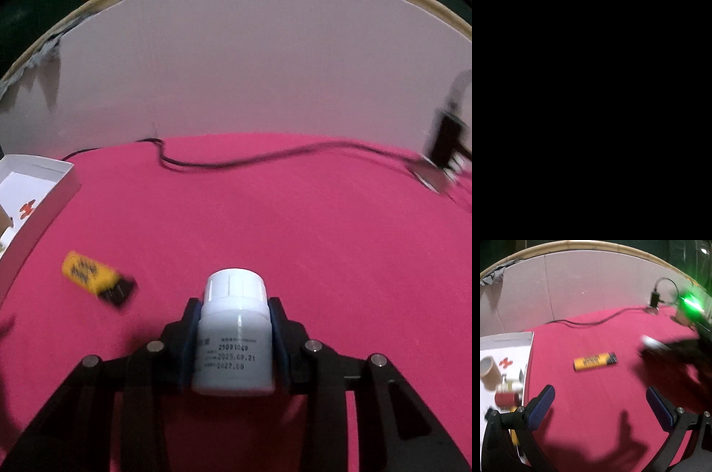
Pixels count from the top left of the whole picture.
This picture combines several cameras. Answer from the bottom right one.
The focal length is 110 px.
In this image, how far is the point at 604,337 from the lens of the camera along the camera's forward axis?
27.7 cm

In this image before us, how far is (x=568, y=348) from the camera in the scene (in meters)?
0.251

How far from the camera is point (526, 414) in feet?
0.202

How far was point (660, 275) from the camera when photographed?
15.53 inches

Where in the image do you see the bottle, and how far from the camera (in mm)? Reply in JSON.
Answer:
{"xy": [652, 343], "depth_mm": 192}

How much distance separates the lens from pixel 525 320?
0.311 meters

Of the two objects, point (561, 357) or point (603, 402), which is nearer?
point (603, 402)

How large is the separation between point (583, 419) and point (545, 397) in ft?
0.244

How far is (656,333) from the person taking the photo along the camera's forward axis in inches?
11.40

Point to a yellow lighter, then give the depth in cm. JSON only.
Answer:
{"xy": [595, 361], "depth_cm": 20.1}

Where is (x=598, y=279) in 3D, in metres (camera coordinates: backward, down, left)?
(-0.329, -0.275, -0.006)

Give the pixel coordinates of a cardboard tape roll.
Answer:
(487,370)

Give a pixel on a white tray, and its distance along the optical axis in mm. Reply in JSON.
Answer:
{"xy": [529, 354], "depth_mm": 186}

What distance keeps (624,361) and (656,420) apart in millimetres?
127

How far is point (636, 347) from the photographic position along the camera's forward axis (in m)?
0.246

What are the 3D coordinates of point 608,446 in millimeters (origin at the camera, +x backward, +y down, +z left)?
(-106, 116, -14)

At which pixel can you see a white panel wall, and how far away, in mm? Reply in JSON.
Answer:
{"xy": [584, 284], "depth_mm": 324}

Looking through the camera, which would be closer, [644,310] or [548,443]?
[548,443]

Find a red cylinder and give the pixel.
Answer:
[506,399]

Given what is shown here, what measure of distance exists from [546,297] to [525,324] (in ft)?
0.398

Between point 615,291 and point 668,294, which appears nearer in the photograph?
point 615,291

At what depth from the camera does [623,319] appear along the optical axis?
0.355m

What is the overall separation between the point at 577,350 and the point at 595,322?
0.476 feet
